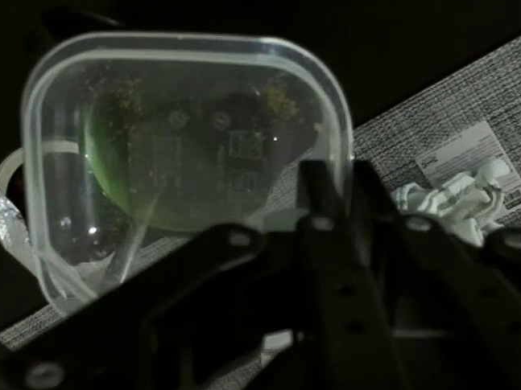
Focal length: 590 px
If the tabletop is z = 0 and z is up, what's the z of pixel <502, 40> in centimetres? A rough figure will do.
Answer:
0
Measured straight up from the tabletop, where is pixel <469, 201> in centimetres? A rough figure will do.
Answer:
2
